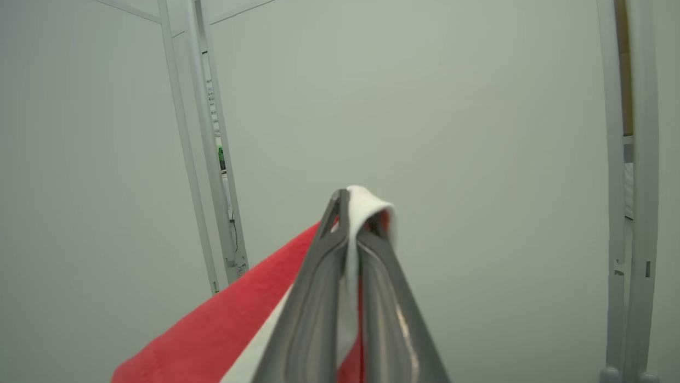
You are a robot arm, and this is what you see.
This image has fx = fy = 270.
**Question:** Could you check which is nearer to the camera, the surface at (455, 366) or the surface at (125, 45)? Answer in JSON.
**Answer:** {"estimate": "surface at (125, 45)"}

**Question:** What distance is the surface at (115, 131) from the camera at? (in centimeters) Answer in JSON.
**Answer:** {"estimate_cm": 58.9}

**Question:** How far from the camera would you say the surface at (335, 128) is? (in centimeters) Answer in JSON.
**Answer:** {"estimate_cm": 71.5}

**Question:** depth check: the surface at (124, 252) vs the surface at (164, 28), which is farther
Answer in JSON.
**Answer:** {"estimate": "surface at (164, 28)"}

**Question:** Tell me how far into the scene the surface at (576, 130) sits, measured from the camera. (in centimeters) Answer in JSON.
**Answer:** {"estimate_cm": 53.3}

